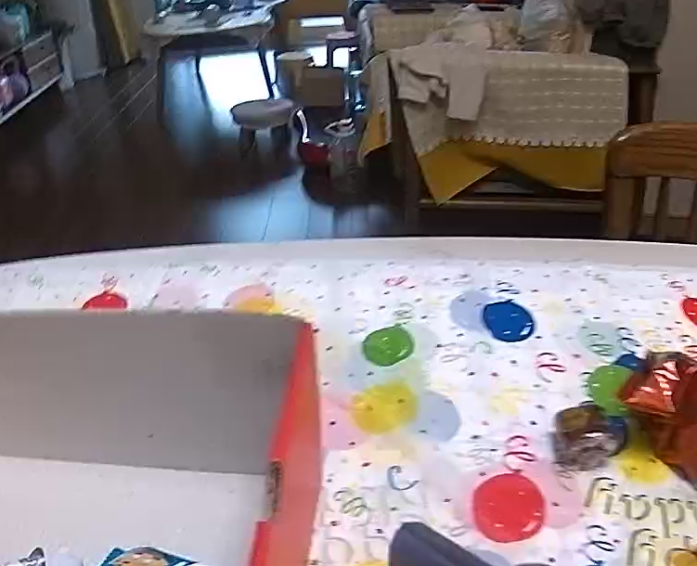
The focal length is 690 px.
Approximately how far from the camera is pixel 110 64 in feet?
14.786

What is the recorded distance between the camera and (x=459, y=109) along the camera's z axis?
6.182 ft

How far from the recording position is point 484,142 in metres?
1.985

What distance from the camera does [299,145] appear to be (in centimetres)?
272.3

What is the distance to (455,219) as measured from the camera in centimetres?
216.0

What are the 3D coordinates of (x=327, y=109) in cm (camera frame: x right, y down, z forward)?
(-7.2, -76.9, 301.7)

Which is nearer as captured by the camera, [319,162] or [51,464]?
[51,464]

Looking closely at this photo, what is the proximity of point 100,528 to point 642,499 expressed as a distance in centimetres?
30.8

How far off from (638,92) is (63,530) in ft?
6.634

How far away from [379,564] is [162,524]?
0.119 m

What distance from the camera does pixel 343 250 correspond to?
60.6cm

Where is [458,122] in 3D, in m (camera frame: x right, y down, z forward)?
(0.332, -0.462, 1.964)

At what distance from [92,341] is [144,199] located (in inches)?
92.10

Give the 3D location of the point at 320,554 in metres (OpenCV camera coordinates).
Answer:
(-0.010, 0.137, 0.334)

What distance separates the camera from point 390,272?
0.572 m

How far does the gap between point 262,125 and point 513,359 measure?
256.0cm

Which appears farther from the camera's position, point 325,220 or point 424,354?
point 325,220

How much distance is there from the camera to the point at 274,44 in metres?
4.120

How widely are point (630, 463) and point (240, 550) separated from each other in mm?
235

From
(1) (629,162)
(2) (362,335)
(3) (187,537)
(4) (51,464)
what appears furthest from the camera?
(1) (629,162)

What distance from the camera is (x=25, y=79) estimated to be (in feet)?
11.728

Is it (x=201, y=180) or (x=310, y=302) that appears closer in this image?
(x=310, y=302)

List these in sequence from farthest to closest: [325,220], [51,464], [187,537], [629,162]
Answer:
[325,220] → [629,162] → [51,464] → [187,537]
